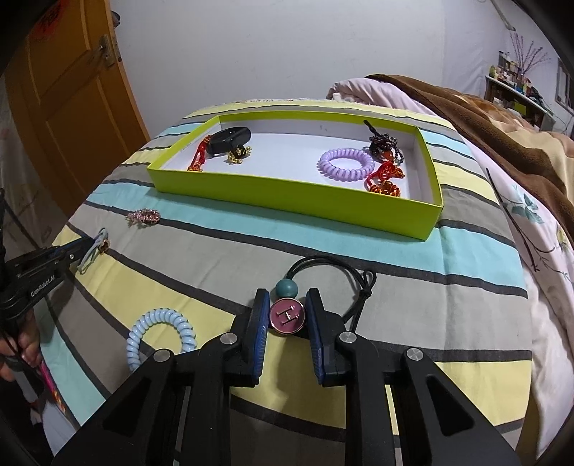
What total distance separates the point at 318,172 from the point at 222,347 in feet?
0.571

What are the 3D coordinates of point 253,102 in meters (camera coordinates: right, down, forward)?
(-0.069, -0.299, 0.406)

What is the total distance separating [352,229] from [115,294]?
199mm

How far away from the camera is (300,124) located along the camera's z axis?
0.837 feet

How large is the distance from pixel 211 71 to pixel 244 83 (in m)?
0.205

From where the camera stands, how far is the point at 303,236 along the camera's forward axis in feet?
0.514

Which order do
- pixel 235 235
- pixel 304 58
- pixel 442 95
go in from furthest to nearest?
pixel 304 58 > pixel 442 95 > pixel 235 235

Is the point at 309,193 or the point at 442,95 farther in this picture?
the point at 442,95

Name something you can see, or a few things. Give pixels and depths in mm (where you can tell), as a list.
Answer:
- black hair tie (344,267)
- blue coil tie (161,333)
- green tray (287,201): 162 mm
- purple coil tie (345,165)
- striped cloth (413,308): 112 mm

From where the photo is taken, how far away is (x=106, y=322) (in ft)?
0.404

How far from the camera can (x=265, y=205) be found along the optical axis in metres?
0.175

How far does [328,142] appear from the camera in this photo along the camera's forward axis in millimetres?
242

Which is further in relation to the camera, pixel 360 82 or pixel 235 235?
pixel 360 82

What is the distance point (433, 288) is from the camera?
0.117 metres

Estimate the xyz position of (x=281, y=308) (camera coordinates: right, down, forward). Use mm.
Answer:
(-2, 36, 115)

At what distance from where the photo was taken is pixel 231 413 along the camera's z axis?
86 mm

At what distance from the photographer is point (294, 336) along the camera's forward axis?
0.113m

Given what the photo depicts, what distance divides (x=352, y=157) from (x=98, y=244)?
28.4 centimetres
